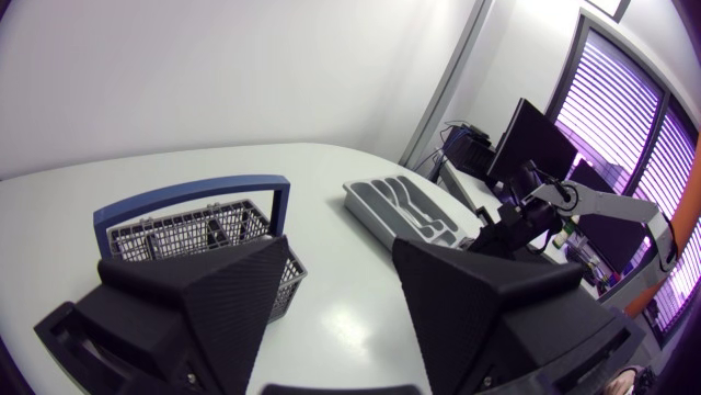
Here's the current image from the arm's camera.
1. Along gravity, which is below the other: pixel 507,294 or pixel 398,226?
pixel 398,226
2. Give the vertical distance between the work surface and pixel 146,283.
approximately 0.307 metres
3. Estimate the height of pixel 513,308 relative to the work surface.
approximately 0.329 metres
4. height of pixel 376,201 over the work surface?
approximately 0.033 metres
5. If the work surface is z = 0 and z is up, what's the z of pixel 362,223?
approximately 0.000 metres
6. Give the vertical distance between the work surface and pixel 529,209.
approximately 0.273 metres
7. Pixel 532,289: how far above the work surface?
approximately 0.334 metres
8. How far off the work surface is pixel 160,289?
approximately 0.308 metres
